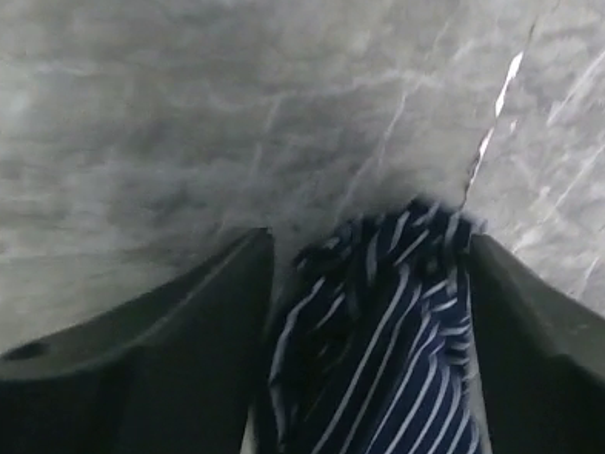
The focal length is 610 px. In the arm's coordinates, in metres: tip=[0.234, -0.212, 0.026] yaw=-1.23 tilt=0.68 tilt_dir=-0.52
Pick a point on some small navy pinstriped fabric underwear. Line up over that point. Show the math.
Small navy pinstriped fabric underwear: at (370, 450)
Spot straight below the gripper: (339, 215)
Offset right in the image: about -0.014 m (as if seen from straight overhead; perspective puts the point's pixel right of the landing spot)
Offset up in the image: about -0.039 m
Image right, in the arm's axes = (cos(yaw), sin(yaw)) = (cos(-1.23), sin(-1.23)) = (0.334, -0.942)
Image up, in the arm's axes = (-sin(yaw), cos(yaw)) = (0.942, 0.334)
Move = offset right * image right + offset up * image up = -0.014 * (0.334, -0.942) + (-0.039) * (0.942, 0.334) = (-0.041, 0.000) m
New position = tip + move = (0.234, -0.212) + (-0.041, 0.000) = (0.193, -0.212) m
Length of the move = sqrt((-0.041)^2 + 0.000^2) = 0.041 m
Lined up to begin with (within 0.02 m)? 0.041 >= 0.02, so no
